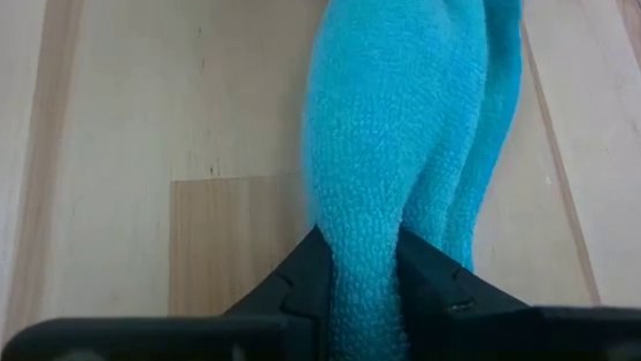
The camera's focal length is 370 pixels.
Input: From the viewpoint of this shot, is the spot at (190, 90) under 0.071 m away?
A. No
B. Yes
Output: A. No
Input: What's the camera depth reading for the spot at (138, 135)?
A. 0.074 m
B. 0.106 m
Output: B. 0.106 m
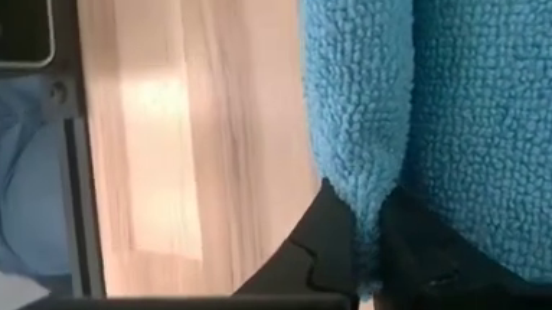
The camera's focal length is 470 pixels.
Input: From the viewpoint of this shot, is the spot at (104, 291) under 0.07 m away?
A. No
B. Yes
Output: A. No
Input: What's the camera depth reading for the spot at (541, 121)?
A. 0.208 m
B. 0.136 m
C. 0.089 m
D. 0.319 m
Output: C. 0.089 m
